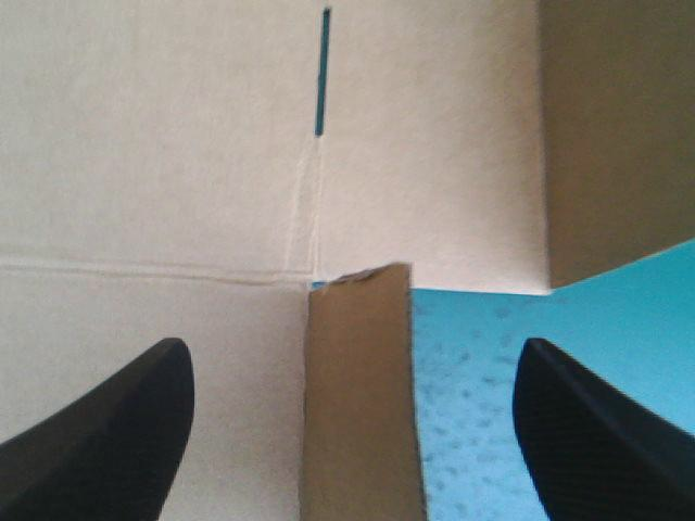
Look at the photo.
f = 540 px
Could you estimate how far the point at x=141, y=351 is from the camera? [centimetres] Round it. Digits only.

19

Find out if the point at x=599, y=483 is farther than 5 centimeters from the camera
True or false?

true

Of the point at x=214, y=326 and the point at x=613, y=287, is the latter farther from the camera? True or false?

true

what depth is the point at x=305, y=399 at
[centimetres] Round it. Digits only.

20

